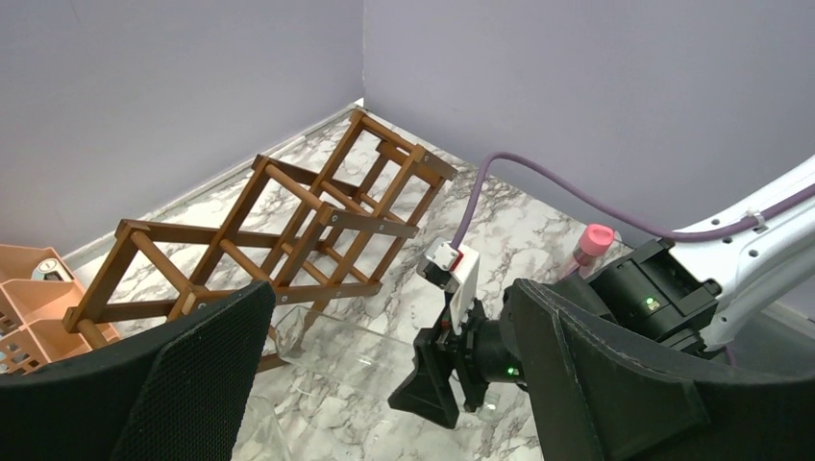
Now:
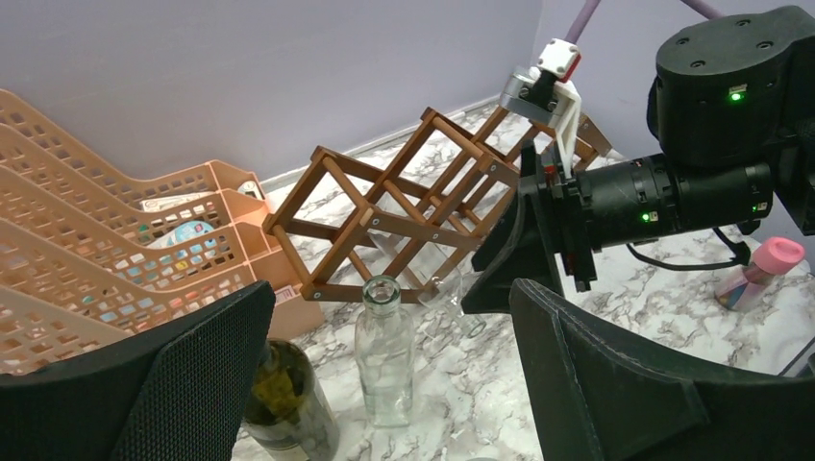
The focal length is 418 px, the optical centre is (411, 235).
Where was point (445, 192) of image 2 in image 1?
[298, 235]
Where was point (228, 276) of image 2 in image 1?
hidden
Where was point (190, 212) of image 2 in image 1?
out of view
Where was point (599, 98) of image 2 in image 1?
[432, 109]
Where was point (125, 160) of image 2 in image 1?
out of view
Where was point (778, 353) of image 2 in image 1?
hidden
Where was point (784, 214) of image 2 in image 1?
[595, 197]
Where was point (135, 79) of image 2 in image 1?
out of view
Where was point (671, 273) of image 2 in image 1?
[522, 265]
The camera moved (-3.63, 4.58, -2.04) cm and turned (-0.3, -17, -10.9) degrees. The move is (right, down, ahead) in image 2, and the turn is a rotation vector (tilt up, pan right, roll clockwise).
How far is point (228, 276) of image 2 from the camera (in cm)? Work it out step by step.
Same point in image 1: hidden, so can't triangulate
Depth ≈ 54.9 cm
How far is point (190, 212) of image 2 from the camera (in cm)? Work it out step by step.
Same point in image 1: out of view, so can't triangulate
Depth ≈ 64.8 cm
